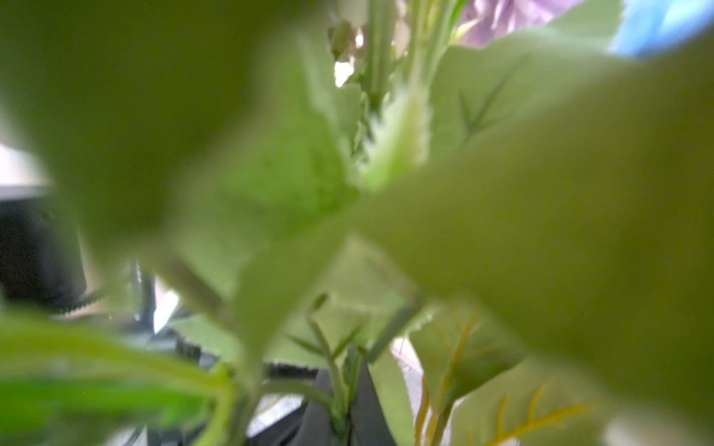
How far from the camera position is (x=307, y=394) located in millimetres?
70

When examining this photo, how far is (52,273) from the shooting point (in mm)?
129

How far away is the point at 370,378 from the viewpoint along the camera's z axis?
75 millimetres

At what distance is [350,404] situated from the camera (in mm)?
68

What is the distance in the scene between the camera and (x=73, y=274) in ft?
0.460
